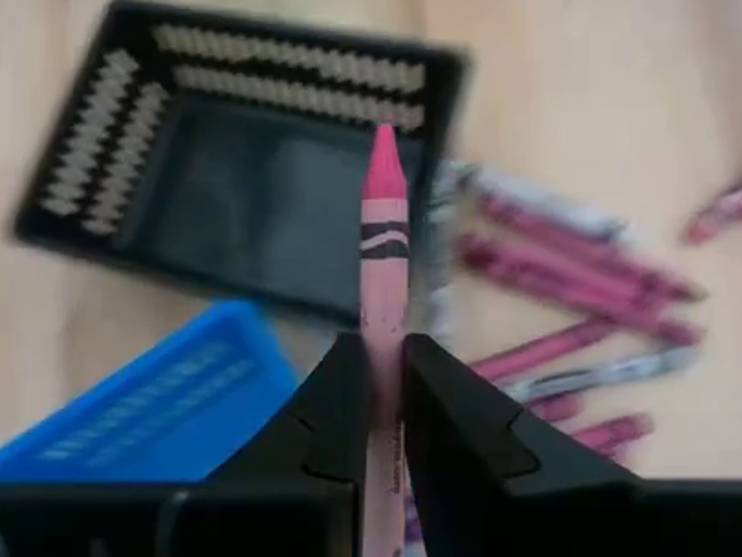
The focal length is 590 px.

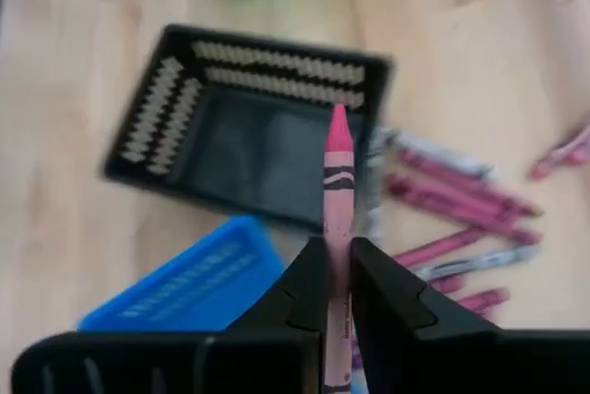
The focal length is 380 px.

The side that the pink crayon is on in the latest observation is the right.
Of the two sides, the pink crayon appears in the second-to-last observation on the right.
